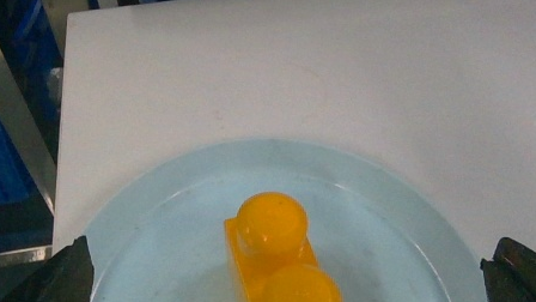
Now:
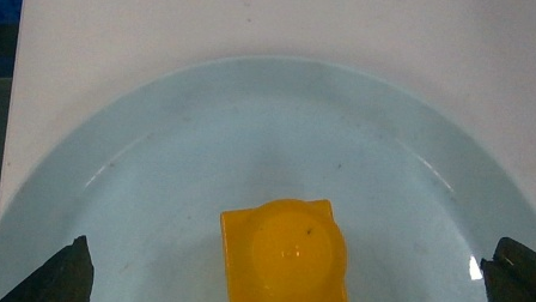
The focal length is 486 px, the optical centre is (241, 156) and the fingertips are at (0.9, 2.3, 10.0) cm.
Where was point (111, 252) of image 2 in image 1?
[143, 286]
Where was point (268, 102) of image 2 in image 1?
[243, 172]
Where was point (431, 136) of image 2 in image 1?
[360, 177]
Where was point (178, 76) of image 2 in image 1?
[181, 159]
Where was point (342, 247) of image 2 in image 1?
[305, 214]
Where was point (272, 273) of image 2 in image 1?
[261, 228]
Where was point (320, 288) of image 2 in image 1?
[294, 233]
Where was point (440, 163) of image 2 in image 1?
[372, 195]
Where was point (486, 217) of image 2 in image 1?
[412, 227]
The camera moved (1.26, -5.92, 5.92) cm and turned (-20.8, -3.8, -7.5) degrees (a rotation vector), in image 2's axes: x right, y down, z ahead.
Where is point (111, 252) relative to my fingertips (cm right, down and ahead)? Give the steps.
Same point in image 1: (143, 286)
Lens distortion: small
Without the rotation = (143, 286) rotated by (20.8, 3.8, 7.5) degrees = (174, 95)
Shift in y = 95 − 252 = -157 px
Pixels from centre = 95 − 156 = -61 px
Depth = (focal length × move down − pixels from centre × move ahead) / shift = (486 × (-5.92) − (-61) × 5.92) / (-157) = (-2877.12 − (-361.12)) / (-157) = -2516 / (-157) = 16.0 cm
Right of the camera = (x − centre x) × depth / focal length = (111 − 241) × 16.0 / 486 = -4.3 cm
Down from the camera = (y − centre y) × depth / focal length = (252 − 156) × 16.0 / 486 = 3.2 cm
From the fingertips = (right, down, depth) − fingertips = (-4.3, 3.2, 16.0) − (0.9, 2.3, 10.0) = (-5.2, 0.9, 6.0) cm
Between the fingers? no
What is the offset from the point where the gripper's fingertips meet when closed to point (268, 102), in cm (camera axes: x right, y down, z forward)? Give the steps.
Same point in image 1: (243, 172)
Lens distortion: small
Without the rotation = (243, 172) rotated by (20.8, 3.8, 7.5) degrees = (286, -8)
Shift in y = -8 − 102 = -110 px
Pixels from centre = -8 − 156 = -164 px
Depth = (focal length × move down − pixels from centre × move ahead) / shift = (486 × (-5.92) − (-164) × 5.92) / (-110) = (-2877.12 − (-970.88)) / (-110) = -1906.24 / (-110) = 17.3 cm
Right of the camera = (x − centre x) × depth / focal length = (268 − 241) × 17.3 / 486 = 1.0 cm
Down from the camera = (y − centre y) × depth / focal length = (102 − 156) × 17.3 / 486 = -1.9 cm
From the fingertips = (right, down, depth) − fingertips = (1.0, -1.9, 17.3) − (0.9, 2.3, 10.0) = (0.1, -4.2, 7.3) cm
Between the fingers? no
